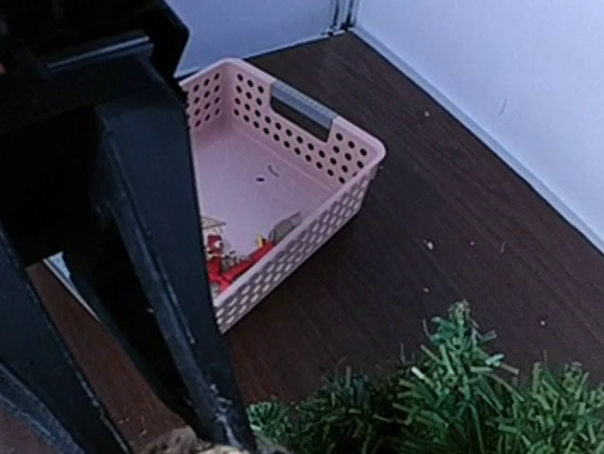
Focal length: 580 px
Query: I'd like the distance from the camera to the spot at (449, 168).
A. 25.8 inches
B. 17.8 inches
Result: A.
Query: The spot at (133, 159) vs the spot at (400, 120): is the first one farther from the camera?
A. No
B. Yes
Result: A.
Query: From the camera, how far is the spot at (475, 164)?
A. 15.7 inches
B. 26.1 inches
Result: B.
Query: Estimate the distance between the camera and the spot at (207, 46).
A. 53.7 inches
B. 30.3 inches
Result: B.
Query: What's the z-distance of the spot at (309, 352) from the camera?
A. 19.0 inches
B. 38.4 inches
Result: A.
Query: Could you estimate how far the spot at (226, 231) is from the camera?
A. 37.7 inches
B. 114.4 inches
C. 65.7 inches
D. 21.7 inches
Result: D.
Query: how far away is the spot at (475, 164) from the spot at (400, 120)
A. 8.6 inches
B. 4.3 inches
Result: B.
